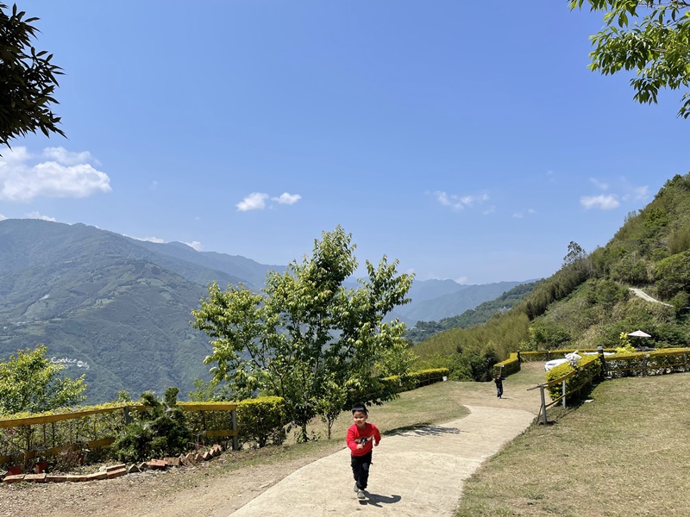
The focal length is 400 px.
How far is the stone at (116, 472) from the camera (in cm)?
757.4
